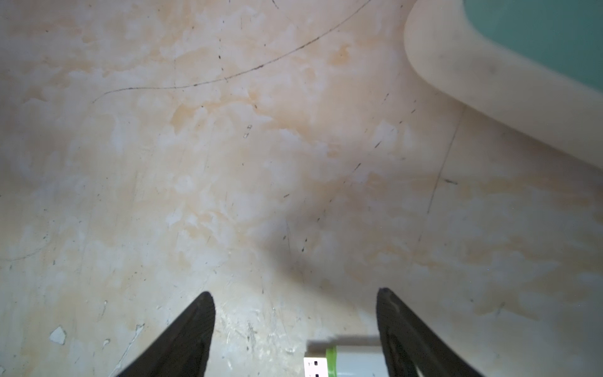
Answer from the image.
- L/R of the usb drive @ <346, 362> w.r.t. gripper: right
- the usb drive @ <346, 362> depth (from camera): 11 cm
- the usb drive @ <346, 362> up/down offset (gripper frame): 4 cm down
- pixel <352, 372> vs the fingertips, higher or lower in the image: lower
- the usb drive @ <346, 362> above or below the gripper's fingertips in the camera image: below
